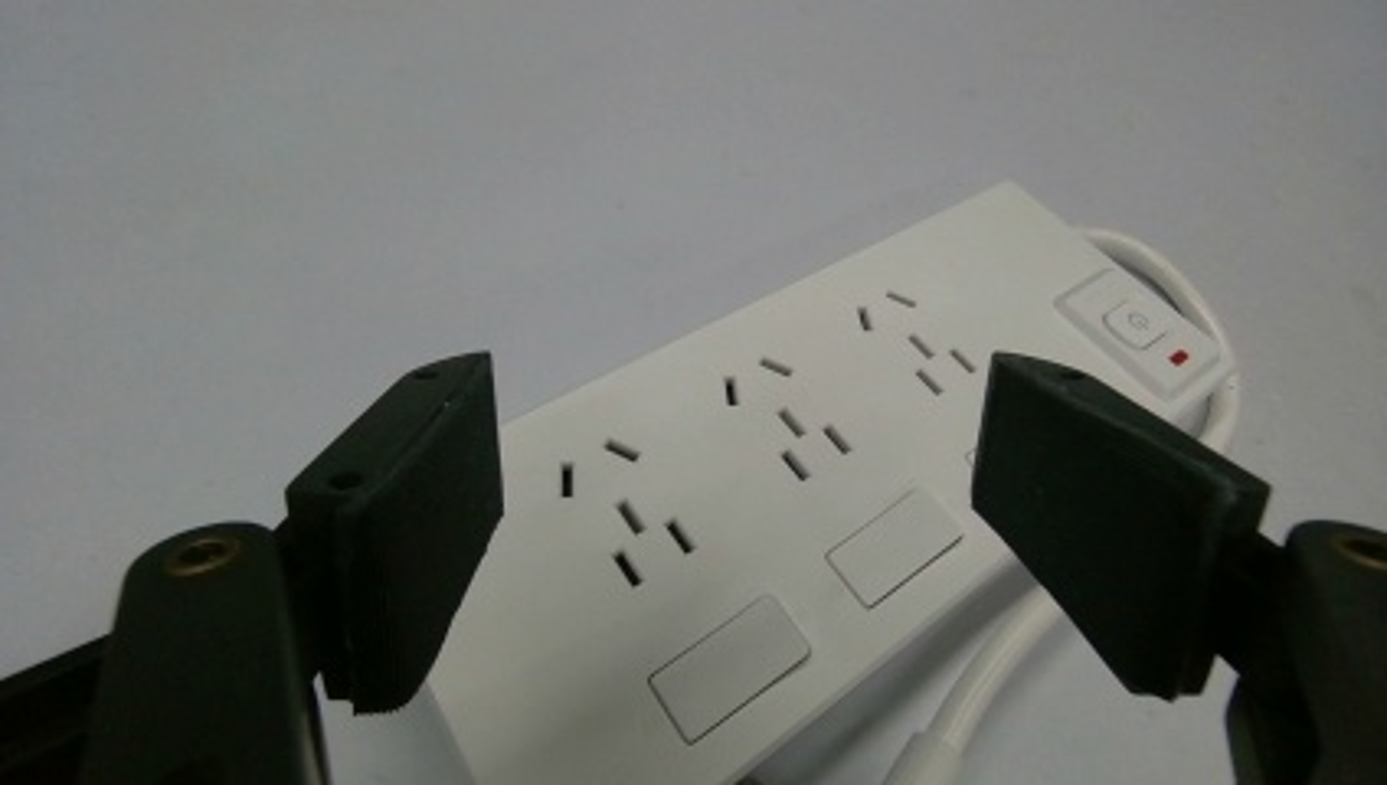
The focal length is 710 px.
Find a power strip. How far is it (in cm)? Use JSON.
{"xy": [744, 538], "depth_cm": 14.8}
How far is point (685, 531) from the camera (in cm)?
14.8
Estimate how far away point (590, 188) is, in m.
0.237
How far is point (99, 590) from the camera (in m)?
0.154
